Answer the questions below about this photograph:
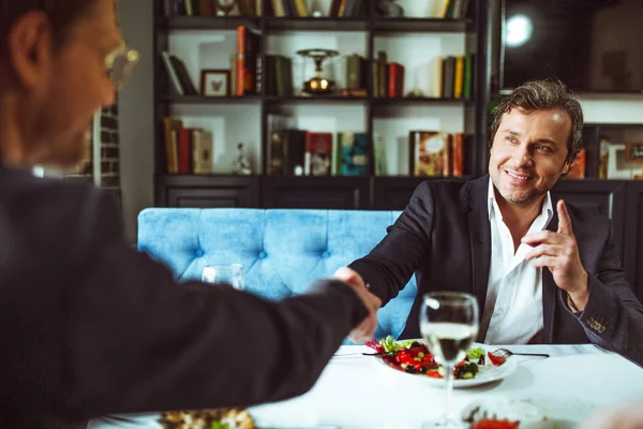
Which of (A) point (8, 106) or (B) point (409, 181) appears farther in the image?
(B) point (409, 181)

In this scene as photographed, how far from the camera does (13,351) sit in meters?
0.63

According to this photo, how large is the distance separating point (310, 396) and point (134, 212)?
3.24 metres

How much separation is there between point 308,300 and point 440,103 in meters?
3.33

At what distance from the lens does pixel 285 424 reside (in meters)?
0.89

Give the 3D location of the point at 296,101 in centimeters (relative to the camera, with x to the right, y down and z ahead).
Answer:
(-16, -72, 390)

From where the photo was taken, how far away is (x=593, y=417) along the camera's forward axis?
669 millimetres

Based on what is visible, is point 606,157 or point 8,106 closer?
point 8,106

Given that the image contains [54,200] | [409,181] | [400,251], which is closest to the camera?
[54,200]

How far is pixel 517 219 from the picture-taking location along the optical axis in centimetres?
179

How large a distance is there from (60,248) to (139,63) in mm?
3700

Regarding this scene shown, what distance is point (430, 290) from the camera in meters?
1.70

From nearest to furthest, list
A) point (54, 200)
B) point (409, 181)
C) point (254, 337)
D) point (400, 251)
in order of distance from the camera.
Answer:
point (54, 200)
point (254, 337)
point (400, 251)
point (409, 181)

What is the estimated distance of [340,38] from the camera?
3957mm

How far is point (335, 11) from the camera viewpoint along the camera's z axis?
3695 millimetres

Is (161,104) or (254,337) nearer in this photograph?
(254,337)

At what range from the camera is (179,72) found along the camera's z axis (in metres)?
3.81

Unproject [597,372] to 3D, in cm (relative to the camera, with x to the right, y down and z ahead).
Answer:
(52, 30, 114)

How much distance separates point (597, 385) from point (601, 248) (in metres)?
0.66

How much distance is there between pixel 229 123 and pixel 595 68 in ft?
7.74

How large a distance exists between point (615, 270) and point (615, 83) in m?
2.64

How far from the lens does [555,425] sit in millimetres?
838

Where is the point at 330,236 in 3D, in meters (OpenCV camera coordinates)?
(0.03, 0.07, 1.81)
